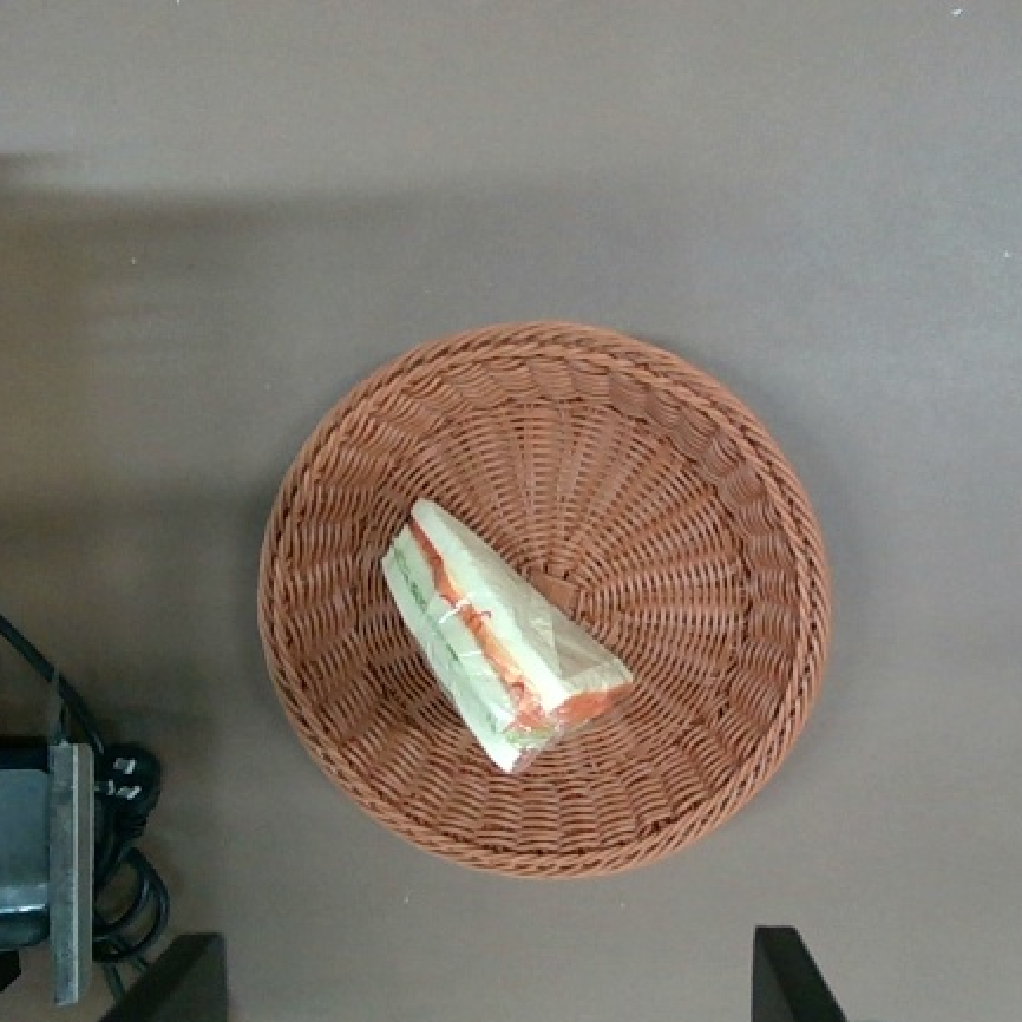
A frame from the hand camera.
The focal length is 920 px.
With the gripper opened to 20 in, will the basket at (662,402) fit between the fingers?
Yep

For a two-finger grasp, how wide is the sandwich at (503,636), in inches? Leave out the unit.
2.6

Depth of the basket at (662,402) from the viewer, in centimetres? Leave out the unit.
45.9

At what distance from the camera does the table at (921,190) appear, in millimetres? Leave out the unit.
472

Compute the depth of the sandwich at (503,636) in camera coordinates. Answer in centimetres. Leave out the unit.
42.2

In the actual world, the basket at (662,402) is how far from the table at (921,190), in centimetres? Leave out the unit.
17.7

